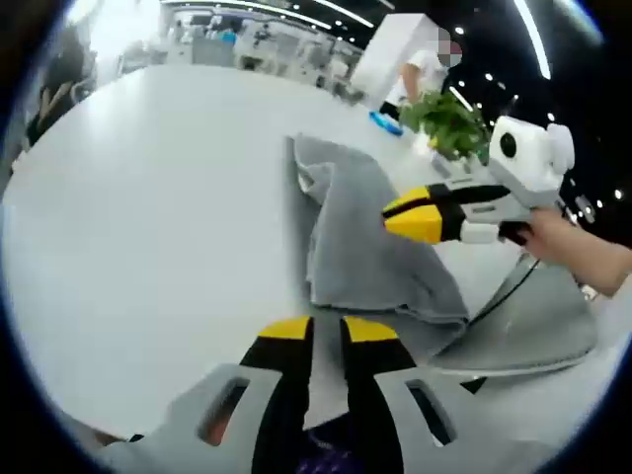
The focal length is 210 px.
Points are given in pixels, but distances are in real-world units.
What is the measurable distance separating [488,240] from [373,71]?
3826 mm

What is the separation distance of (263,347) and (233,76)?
91.2 centimetres

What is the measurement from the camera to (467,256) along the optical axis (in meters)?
0.328

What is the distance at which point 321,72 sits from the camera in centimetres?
235.2

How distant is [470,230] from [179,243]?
9.21 inches

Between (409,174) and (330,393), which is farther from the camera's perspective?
(409,174)

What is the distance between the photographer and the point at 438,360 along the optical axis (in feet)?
0.509

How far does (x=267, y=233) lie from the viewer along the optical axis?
0.633 ft

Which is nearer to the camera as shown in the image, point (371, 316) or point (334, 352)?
point (334, 352)

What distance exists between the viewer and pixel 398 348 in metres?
0.076

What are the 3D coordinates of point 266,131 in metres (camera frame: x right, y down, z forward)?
(-0.103, -0.174, 0.339)

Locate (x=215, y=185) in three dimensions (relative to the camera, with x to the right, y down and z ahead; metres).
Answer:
(-0.119, -0.049, 0.207)

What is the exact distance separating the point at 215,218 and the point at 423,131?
823 mm

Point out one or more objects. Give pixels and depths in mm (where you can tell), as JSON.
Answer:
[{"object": "grey towel", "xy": [365, 237]}, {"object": "white counter", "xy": [148, 216], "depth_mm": 145}]

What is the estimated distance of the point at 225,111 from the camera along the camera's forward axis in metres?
0.349

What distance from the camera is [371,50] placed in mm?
2791

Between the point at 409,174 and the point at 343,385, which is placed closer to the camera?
the point at 343,385

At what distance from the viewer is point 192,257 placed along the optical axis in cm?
14.4
